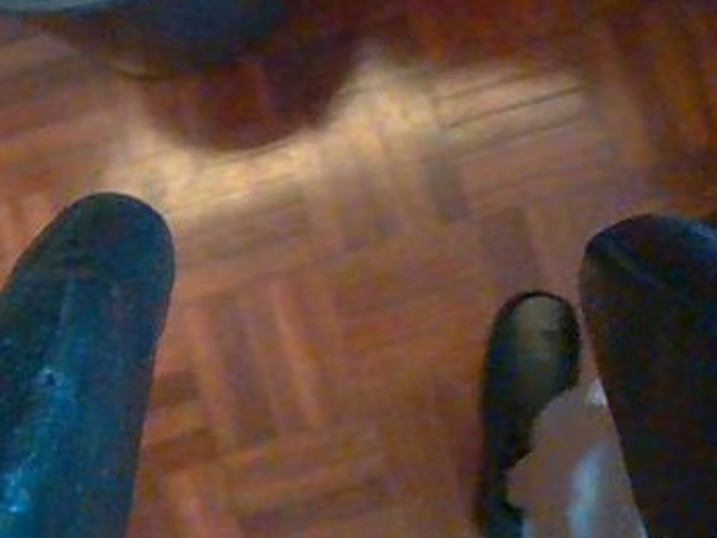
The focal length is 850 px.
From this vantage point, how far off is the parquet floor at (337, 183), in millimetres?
659 millimetres
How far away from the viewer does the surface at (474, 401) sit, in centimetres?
66.2 centimetres
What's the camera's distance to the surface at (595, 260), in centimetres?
10.1 centimetres
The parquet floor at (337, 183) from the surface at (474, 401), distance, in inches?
7.8 inches
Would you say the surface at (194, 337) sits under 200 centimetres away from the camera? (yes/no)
Yes
